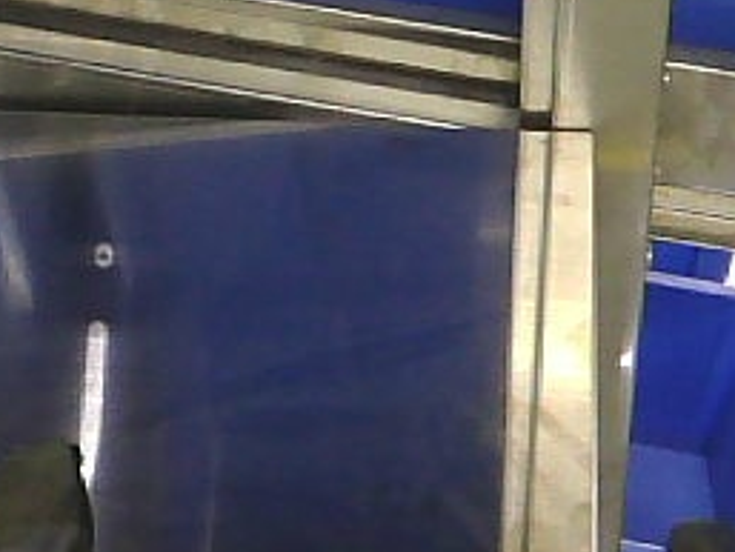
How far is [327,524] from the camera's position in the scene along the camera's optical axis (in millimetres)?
447

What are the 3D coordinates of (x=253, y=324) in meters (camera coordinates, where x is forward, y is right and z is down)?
(0.538, -0.043, 0.019)

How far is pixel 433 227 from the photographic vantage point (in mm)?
595

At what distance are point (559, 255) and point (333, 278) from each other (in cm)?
9.2

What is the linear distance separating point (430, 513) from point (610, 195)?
0.266 metres

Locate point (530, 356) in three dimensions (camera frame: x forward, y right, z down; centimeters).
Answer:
(51.8, 6.0, 2.9)

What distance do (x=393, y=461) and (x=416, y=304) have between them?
0.092 meters

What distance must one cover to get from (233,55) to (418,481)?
315 millimetres

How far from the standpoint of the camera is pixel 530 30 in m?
0.640

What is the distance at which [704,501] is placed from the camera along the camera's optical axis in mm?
1338

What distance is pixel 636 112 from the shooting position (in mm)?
648

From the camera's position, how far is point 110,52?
696mm

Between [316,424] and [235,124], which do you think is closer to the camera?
[316,424]

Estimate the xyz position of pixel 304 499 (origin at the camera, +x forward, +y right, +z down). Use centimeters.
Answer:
(45.6, -2.0, 7.2)

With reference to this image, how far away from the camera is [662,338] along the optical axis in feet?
4.347

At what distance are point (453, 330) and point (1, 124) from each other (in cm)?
26.7

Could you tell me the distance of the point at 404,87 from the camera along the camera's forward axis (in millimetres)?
698

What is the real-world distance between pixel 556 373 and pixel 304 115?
243mm

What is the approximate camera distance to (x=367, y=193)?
0.618 meters
